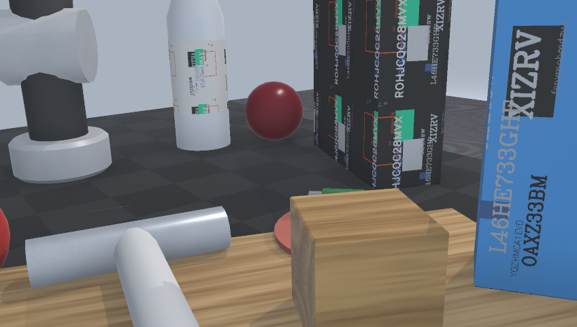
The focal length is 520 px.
Depth of the hammer near (133,260) from the viewer? Tell me briefly.
=> 0.260 m.
Depth of point (424,255) from the viewer? Tell me briefly.
=> 0.211 m.
Depth of point (529,43) from the viewer? Tell me briefly.
=> 0.235 m.
Depth of the ball near (273,110) from the viewer? Tell me briefly.
=> 0.559 m.
Depth of the block near (367,261) from the viewer? Tell me briefly.
=> 0.207 m.
Depth of point (319,283) from the viewer? Tell me briefly.
=> 0.206 m.
Which is further off, point (143,127) or point (302,187)? Answer in a sentence.
=> Point (143,127) is the farther one.
Which one is farther, camera-wise: point (4,138) or point (368,167)? Answer in a sentence.
=> That would be point (4,138).
